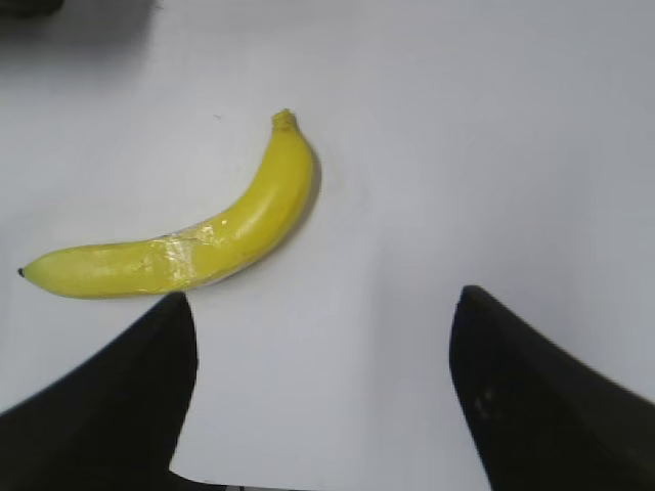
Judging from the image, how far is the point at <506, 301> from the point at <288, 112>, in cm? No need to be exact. 17cm
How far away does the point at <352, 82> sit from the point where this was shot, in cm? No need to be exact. 30cm
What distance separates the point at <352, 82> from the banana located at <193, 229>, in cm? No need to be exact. 13cm
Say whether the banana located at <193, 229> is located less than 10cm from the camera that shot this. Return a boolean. false
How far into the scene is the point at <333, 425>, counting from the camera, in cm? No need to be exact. 31cm
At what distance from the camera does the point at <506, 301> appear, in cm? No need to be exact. 30cm
